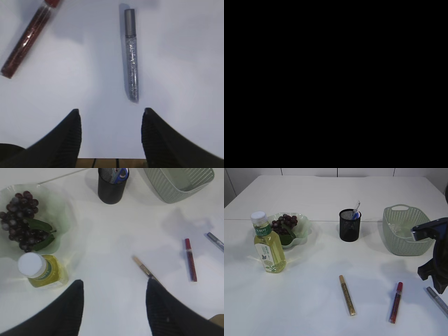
By my estimate, the red glue pen at <28, 39> is nineteen centimetres from the camera.
Seen from the camera, the silver glitter glue pen at <131, 53> lies at a depth of twenty-two centimetres.
The camera is separated from the point at <130, 106> by twenty-seven centimetres.
The red glue pen at <28, 39> and the point at <88, 32> are seven centimetres apart.
The range from the camera to the point at <45, 118> is twenty-four centimetres.
